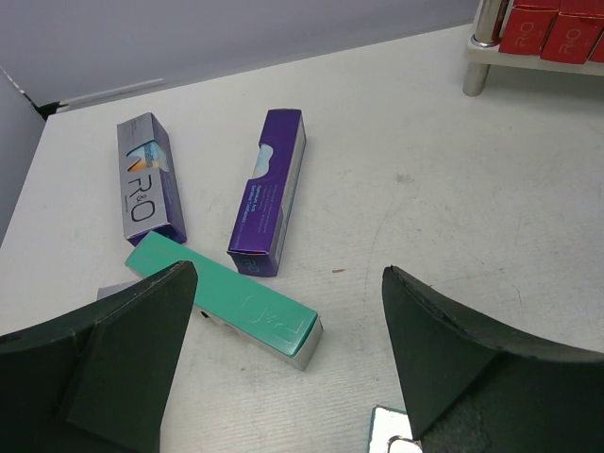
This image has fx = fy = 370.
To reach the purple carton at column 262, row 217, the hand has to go left.
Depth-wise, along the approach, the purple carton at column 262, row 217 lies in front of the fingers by fourteen centimetres.
